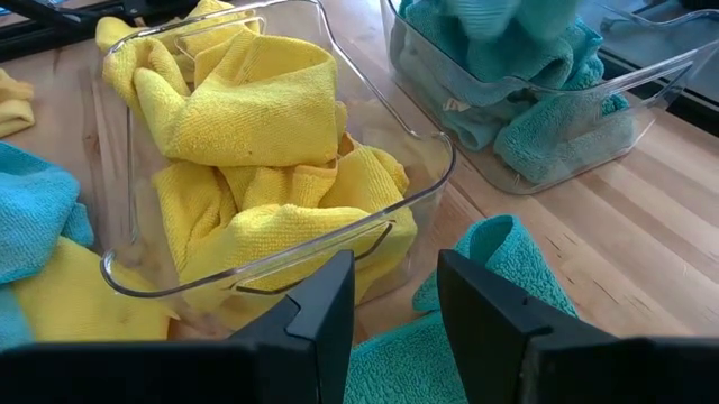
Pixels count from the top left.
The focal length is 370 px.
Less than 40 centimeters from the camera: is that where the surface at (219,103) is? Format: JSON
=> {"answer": true}
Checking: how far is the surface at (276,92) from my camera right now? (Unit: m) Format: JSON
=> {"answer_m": 0.256}
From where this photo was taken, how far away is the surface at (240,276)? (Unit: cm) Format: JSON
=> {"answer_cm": 16.9}
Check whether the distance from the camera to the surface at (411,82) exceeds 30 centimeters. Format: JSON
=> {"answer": true}
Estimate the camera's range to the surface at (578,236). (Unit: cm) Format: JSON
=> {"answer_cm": 27.6}
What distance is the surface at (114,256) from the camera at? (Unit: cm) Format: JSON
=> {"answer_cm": 28.6}
